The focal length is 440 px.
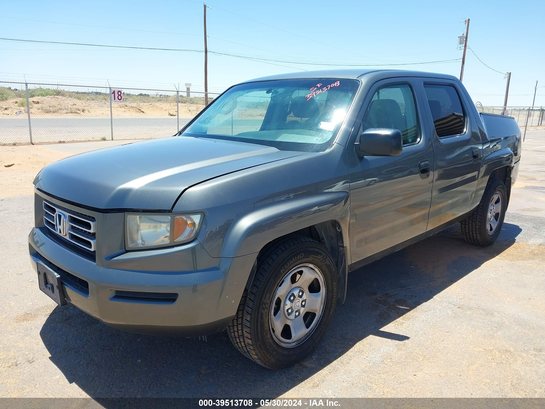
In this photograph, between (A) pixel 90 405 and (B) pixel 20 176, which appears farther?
(B) pixel 20 176

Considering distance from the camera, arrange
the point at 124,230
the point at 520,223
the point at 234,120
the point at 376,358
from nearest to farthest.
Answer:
the point at 124,230
the point at 376,358
the point at 234,120
the point at 520,223

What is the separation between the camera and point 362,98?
3.18 meters

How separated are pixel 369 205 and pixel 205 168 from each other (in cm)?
127

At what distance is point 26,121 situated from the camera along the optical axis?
24.5 m

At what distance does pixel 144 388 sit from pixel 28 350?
3.15ft

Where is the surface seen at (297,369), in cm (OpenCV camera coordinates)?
(16, 106, 278)

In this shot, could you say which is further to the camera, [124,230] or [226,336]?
[226,336]

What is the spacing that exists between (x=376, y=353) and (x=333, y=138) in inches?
58.8

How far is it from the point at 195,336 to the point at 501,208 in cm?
443

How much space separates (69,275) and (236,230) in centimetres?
103

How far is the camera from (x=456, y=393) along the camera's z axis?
2549 millimetres

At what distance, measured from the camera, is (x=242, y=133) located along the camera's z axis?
3492 millimetres

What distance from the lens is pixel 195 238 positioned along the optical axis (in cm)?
223

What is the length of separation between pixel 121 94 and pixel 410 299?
619 inches

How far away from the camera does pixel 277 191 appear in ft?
8.27

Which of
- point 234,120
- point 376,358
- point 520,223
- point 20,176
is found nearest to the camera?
point 376,358

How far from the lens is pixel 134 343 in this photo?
3.06 meters

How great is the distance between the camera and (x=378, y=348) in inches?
119

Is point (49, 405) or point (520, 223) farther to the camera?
point (520, 223)

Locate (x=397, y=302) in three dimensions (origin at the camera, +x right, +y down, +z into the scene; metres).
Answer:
(1.07, 0.84, 3.75)

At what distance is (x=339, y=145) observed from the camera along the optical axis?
116 inches

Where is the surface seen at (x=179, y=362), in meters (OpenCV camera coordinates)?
(-0.60, 1.03, 2.84)
